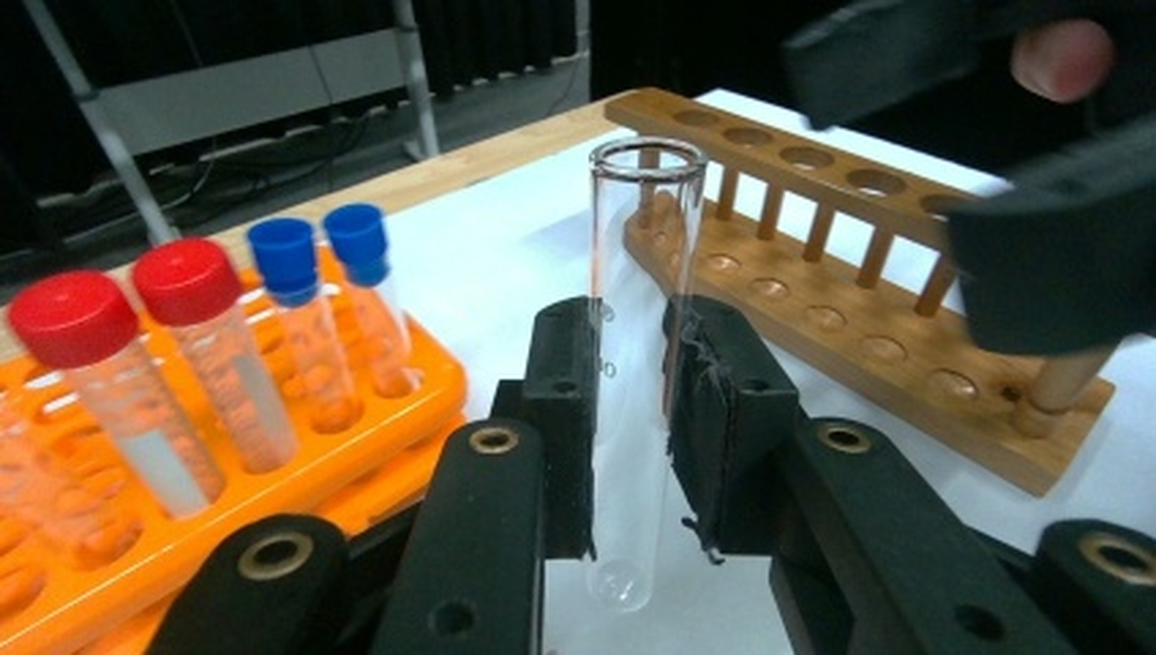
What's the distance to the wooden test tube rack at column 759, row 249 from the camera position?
0.321 meters
